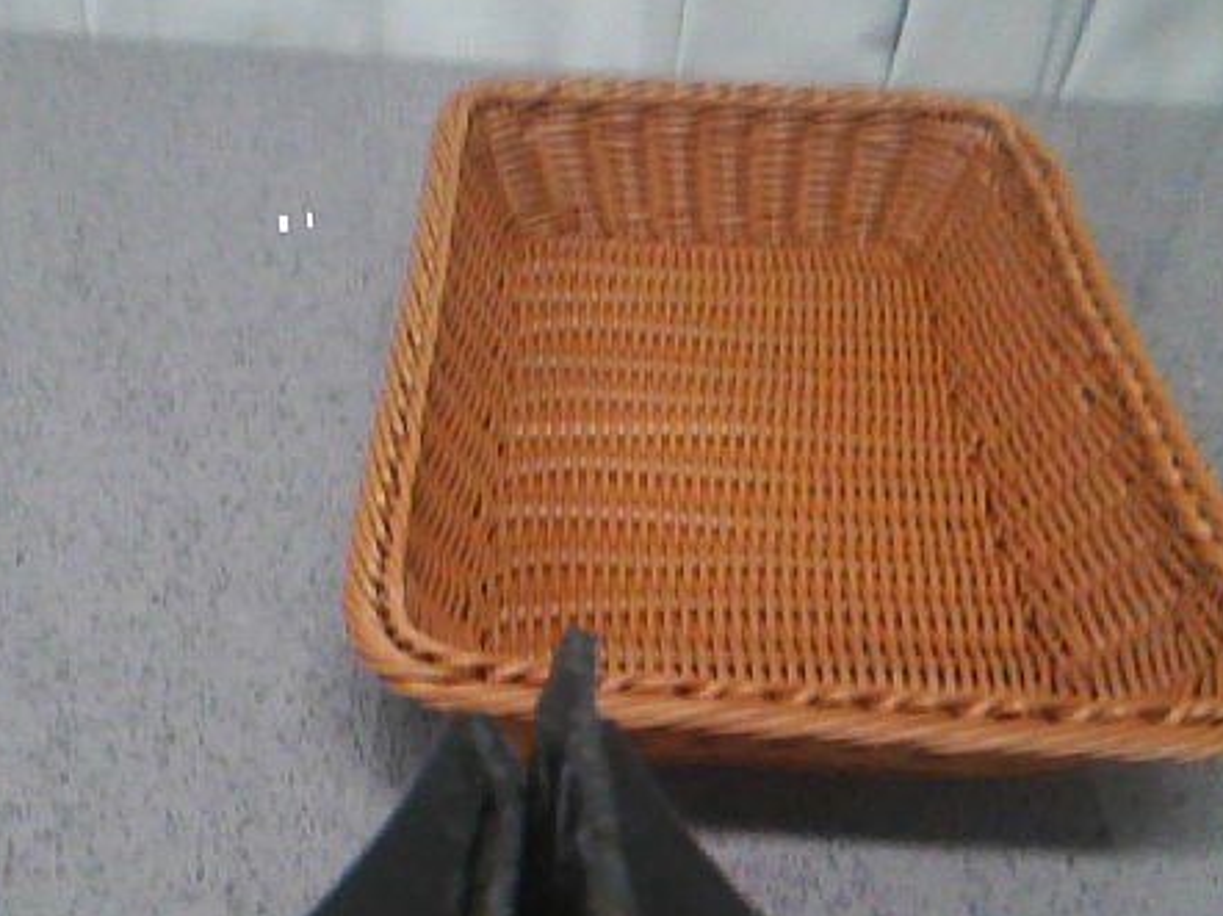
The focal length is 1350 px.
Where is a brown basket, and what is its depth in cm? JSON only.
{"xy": [773, 394], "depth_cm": 50.4}
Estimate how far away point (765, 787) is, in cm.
38.6
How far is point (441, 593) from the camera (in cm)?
37.9
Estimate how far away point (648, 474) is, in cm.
46.6
